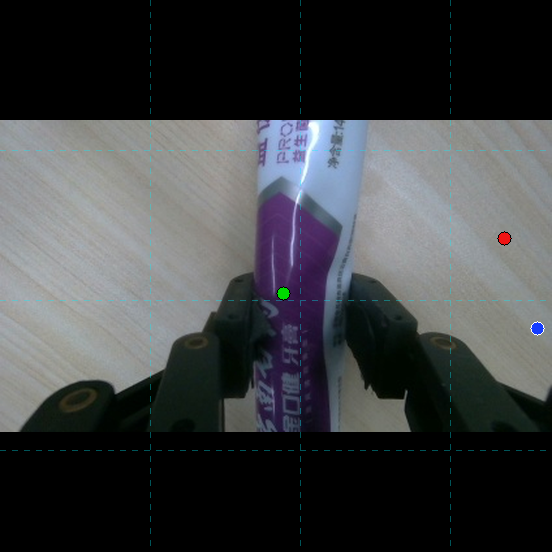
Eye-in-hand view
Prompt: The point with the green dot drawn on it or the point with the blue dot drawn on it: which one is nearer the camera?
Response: point with the green dot drawn on it

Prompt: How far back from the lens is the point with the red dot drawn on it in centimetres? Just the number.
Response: 10.6

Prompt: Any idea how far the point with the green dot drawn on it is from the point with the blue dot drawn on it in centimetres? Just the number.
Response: 11.1

